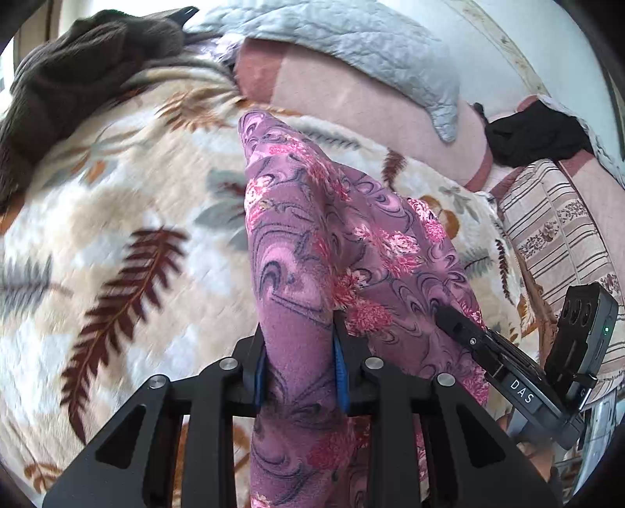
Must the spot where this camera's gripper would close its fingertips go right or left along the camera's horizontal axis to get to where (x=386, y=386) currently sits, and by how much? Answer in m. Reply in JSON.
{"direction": "right", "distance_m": 0.028}

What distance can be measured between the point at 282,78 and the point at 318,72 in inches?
2.94

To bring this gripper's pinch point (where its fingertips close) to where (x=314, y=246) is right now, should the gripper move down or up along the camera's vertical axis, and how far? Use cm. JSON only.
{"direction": "up", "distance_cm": 3.9}

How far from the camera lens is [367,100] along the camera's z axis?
0.427m

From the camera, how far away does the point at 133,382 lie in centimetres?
13.3

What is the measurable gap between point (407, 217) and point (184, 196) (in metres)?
0.235

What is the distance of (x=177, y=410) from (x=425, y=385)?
0.088 metres

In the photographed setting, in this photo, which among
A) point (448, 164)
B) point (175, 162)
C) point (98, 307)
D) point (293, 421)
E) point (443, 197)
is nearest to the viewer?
point (293, 421)

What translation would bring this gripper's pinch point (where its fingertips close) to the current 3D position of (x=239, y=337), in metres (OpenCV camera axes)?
(-0.052, 0.035, 0.062)

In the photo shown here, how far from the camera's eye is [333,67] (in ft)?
1.221

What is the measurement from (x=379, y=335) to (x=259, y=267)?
102 millimetres

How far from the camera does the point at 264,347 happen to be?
0.307 ft

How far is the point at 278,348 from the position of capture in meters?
0.089

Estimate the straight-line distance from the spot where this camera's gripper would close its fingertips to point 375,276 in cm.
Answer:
8.0

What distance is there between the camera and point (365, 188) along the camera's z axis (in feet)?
0.729

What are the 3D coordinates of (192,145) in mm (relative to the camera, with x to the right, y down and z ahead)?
(-146, -148, 277)

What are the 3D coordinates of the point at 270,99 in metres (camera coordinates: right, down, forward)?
(-0.065, -0.330, 0.427)

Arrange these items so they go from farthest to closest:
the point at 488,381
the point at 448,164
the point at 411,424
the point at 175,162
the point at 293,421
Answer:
1. the point at 448,164
2. the point at 175,162
3. the point at 488,381
4. the point at 293,421
5. the point at 411,424

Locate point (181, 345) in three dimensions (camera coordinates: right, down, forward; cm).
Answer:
(-9.6, 7.2, 16.7)

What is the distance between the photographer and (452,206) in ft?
1.540

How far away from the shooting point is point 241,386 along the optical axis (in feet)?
0.237

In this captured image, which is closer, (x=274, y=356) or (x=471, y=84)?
(x=274, y=356)

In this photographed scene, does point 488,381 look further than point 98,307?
No

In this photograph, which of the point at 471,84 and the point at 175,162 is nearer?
the point at 175,162

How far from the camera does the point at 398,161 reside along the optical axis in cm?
46.7

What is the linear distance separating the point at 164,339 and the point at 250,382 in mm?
131

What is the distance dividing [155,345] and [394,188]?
0.422 meters
